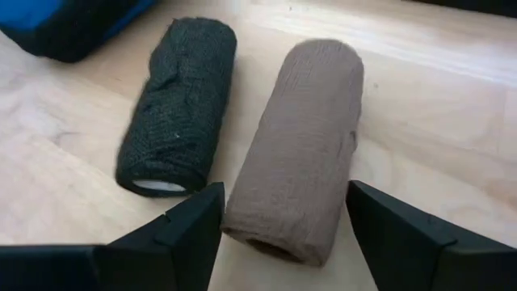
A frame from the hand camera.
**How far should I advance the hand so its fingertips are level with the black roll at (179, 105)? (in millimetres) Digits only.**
20

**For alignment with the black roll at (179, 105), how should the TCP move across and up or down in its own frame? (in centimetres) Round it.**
left 5; up 3

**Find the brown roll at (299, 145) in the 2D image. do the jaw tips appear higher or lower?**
lower

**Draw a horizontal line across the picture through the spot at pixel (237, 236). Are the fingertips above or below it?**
above

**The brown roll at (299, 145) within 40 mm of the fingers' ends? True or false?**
true

